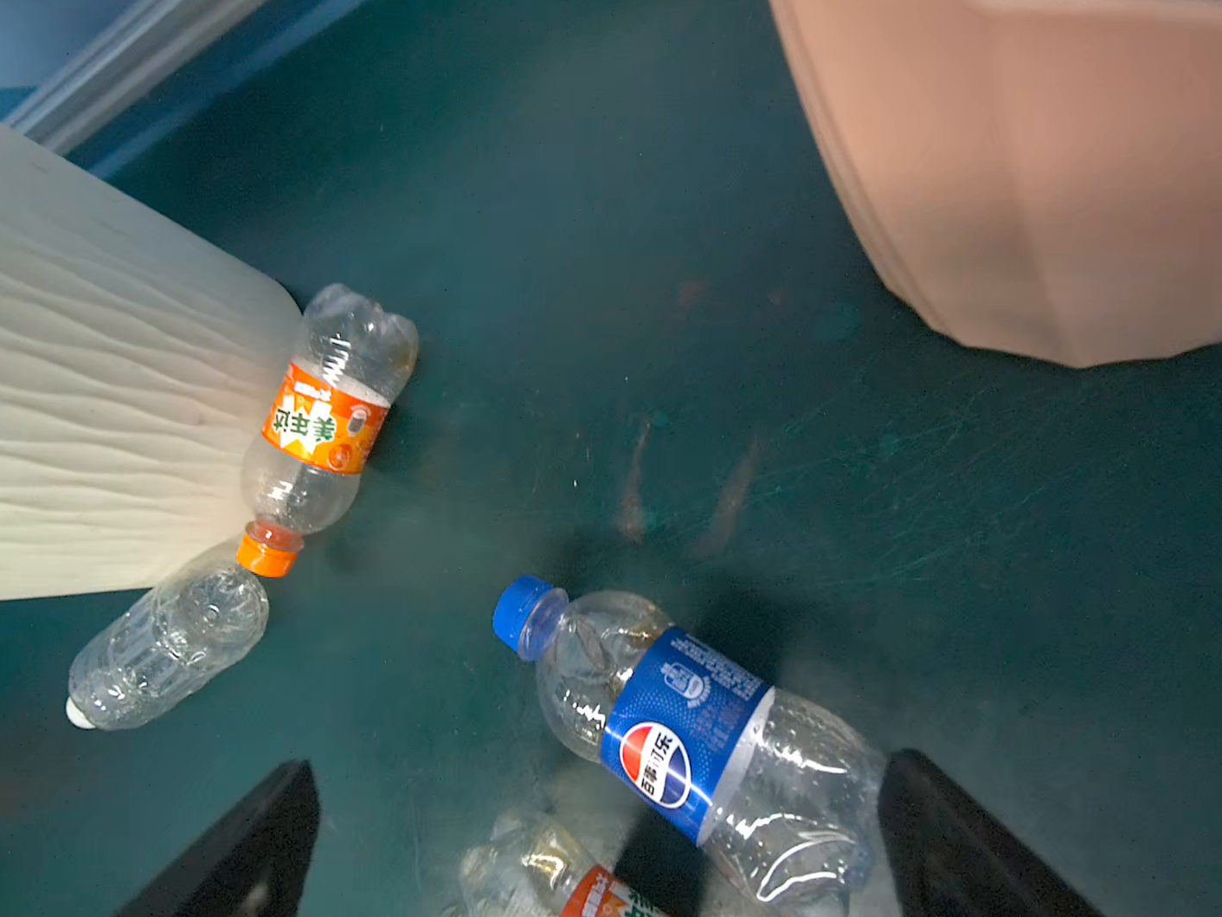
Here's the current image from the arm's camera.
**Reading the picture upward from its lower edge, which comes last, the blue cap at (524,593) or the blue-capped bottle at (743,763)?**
the blue cap

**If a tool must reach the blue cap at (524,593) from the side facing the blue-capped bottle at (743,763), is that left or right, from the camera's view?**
right

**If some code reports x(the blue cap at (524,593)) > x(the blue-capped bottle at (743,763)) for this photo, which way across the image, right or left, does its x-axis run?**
left

